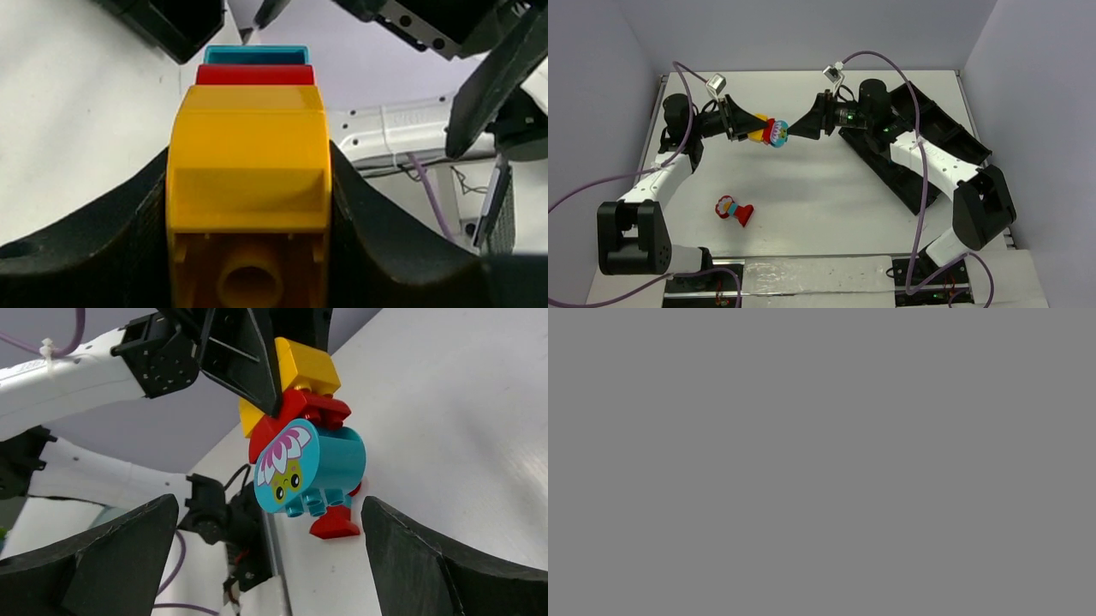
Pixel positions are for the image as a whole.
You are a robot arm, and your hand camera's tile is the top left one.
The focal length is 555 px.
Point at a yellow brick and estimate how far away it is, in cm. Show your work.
Pixel: (249, 219)
Edge pixels: (165, 220), (329, 220)
Size in pixels = 329 - 165 = 164 px
Actual size ≈ 3.0 cm
Depth = focal length × actual size / size in pixels = 555 × 3.0 / 164 = 10.2 cm
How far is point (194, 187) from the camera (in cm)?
10.3
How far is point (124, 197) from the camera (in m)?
0.101
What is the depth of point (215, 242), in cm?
10.7
